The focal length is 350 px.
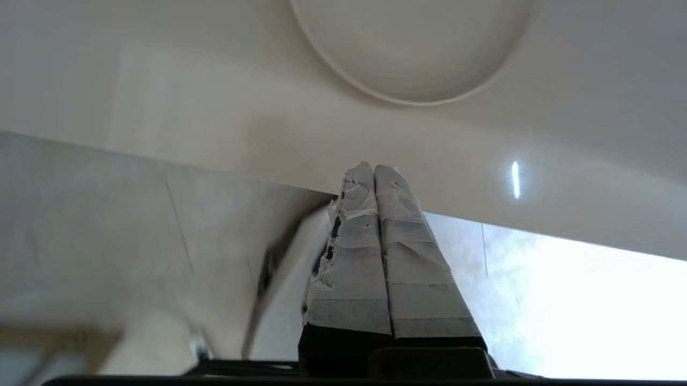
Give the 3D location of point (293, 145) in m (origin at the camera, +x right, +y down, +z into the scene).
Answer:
(-0.041, -0.041, 0.284)

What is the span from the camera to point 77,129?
25.1cm

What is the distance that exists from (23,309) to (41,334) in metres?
0.096

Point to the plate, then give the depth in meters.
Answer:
(413,47), 0.289 meters

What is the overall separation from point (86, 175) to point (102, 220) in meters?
0.140

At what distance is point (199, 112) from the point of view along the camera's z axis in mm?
265

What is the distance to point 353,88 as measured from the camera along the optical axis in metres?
0.285

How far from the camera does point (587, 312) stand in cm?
126.5

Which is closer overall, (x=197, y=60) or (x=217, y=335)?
(x=197, y=60)

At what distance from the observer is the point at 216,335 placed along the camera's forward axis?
3.997 ft

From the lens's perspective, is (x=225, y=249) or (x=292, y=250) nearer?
(x=292, y=250)

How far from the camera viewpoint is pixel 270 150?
0.281 meters

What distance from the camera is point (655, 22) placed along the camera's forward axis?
1.100 feet

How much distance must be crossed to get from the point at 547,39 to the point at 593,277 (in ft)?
4.024

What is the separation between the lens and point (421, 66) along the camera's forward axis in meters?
0.293

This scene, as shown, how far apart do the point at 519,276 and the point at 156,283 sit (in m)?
1.184

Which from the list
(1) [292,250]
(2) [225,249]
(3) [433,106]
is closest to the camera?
(3) [433,106]

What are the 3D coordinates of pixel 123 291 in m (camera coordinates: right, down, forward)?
(-0.708, 0.305, 1.108)
